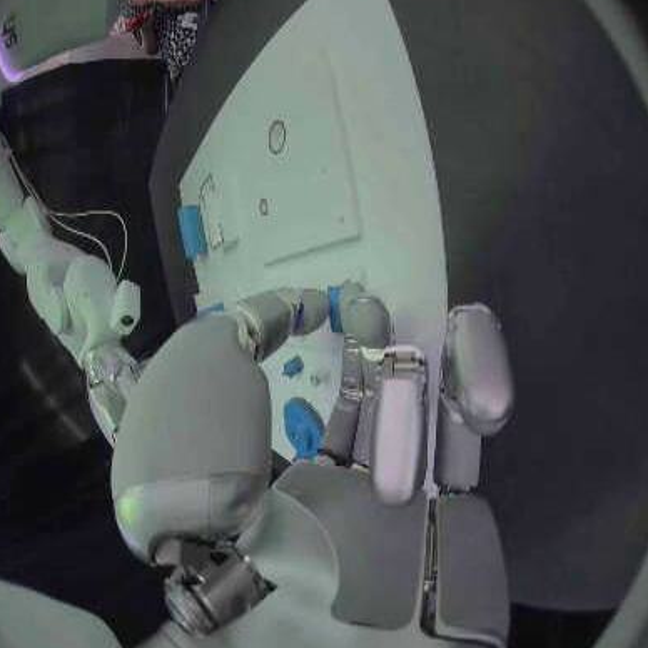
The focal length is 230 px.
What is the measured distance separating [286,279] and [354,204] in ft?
0.30

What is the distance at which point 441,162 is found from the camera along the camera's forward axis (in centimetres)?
10.3

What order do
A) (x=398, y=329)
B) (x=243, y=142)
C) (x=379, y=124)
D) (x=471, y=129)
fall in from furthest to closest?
1. (x=243, y=142)
2. (x=398, y=329)
3. (x=379, y=124)
4. (x=471, y=129)

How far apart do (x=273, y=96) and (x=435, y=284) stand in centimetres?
17.5

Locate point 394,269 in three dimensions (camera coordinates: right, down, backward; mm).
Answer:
(45, -28, -138)

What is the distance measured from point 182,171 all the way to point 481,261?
1.484 ft

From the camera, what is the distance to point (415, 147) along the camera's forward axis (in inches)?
4.22

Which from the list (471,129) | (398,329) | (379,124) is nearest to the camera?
(471,129)

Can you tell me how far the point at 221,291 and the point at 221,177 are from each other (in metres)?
0.13

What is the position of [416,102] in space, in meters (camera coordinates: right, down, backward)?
(0.054, -0.099, -0.098)

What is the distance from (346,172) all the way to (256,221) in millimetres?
110

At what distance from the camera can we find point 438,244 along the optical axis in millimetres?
117

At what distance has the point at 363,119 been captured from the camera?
11.7cm

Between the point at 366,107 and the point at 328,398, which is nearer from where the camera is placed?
the point at 366,107

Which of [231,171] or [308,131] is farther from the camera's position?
[231,171]

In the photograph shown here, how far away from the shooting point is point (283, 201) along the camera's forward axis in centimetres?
17.6

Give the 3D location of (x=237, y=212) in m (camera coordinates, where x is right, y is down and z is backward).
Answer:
(-0.094, -0.100, -0.224)

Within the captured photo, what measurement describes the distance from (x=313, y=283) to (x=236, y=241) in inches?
4.70

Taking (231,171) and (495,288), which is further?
(231,171)

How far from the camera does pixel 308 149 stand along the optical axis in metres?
0.14

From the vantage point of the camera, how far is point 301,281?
193 millimetres

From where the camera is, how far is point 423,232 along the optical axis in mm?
120

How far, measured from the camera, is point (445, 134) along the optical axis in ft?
0.32
